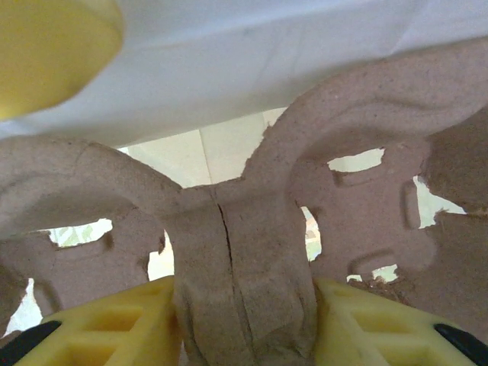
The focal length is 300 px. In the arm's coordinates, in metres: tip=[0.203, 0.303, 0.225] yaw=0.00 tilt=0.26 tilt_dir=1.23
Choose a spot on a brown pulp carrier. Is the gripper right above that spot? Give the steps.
Brown pulp carrier: at (244, 251)
Going straight down, the gripper lands at: (246, 290)
Gap right in the picture ≈ -0.002 m
Gap up in the picture ≈ 0.023 m
Picture right, in the arm's axes = (cos(yaw), sin(yaw)) = (cos(0.00), sin(0.00)) = (1.000, 0.000)
Picture up, in the arm's axes = (-sin(yaw), cos(yaw)) = (0.000, 1.000)
Move = gap right · picture right + gap up · picture up = -0.002 · (1.000, 0.000) + 0.023 · (0.000, 1.000) = (-0.002, 0.023) m
Target = tip + move = (0.203, 0.303) + (-0.002, 0.023) = (0.201, 0.326) m
Length of the move = √((-0.002)² + 0.023²) = 0.023 m
Lined up (within 0.02 m)? 0.023 ≥ 0.02, so no
